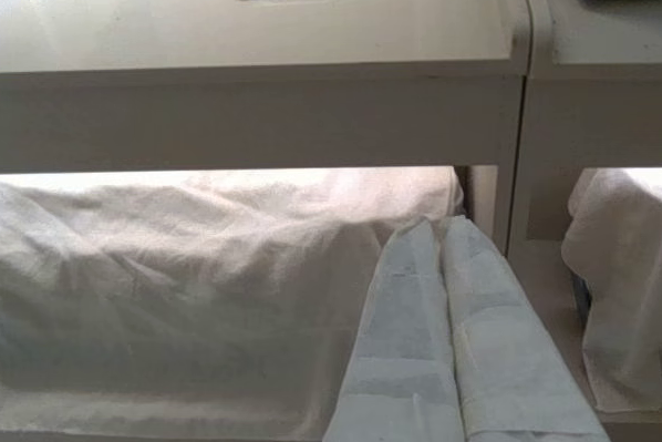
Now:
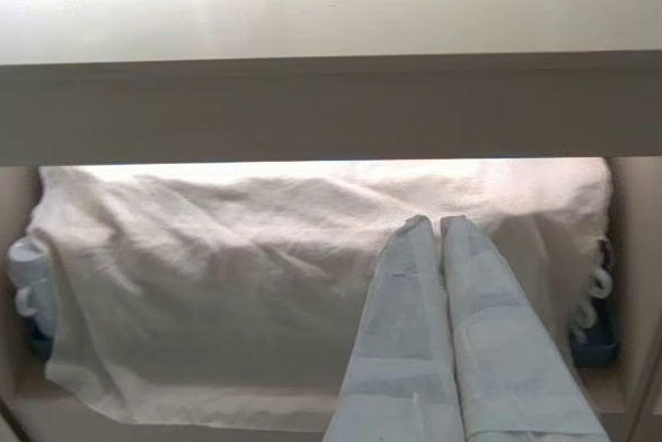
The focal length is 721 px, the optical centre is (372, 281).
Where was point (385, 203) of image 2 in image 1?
[237, 210]
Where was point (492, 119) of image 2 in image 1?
[264, 130]
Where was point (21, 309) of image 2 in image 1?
out of view
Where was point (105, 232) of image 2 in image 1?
out of view
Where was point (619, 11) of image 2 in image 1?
[392, 22]
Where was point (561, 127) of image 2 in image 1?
[335, 138]
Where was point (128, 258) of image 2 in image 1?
out of view
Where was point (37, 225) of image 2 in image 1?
out of view
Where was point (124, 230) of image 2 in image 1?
out of view
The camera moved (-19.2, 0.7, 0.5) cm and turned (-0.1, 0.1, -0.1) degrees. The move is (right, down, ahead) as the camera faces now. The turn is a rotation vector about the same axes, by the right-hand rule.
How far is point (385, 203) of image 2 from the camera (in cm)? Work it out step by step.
Same point in image 1: (237, 210)
Lens distortion: small
With the camera's turn undone = (237, 210) rotated by (0.1, -0.1, 0.1) degrees = (236, 208)
Disparity in x = 236 - 385 = -149 px
Pixels from centre = 236 - 372 = -136 px
Depth = (focal length × move right - pixels from centre × move ahead) / disparity = (721 × (-19.2) - (-136) × 0.5) / (-149) = (-13843.2 - (-68)) / (-149) = -13775.2 / (-149) = 92.5 cm
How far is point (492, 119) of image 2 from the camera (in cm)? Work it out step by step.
Same point in image 1: (264, 130)
Lens distortion: small
With the camera's turn undone = (264, 130) rotated by (0.1, -0.1, 0.1) degrees = (263, 128)
Disparity in x = 263 - 492 = -229 px
Pixels from centre = 263 - 372 = -109 px
Depth = (focal length × move right - pixels from centre × move ahead) / disparity = (721 × (-19.2) - (-109) × 0.5) / (-229) = (-13843.2 - (-54.5)) / (-229) = -13788.7 / (-229) = 60.2 cm
